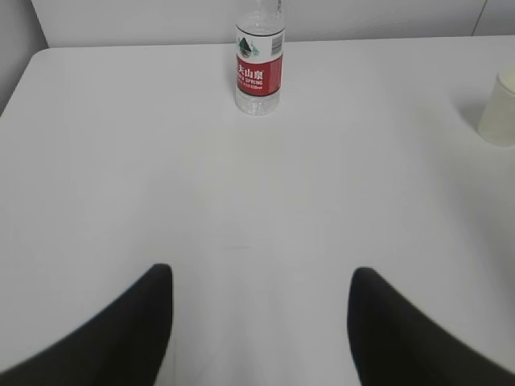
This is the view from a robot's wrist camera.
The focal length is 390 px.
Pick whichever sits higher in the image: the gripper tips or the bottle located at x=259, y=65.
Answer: the bottle located at x=259, y=65
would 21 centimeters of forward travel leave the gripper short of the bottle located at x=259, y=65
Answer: yep
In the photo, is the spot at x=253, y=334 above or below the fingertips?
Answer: below
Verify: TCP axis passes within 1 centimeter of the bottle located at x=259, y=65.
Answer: nope
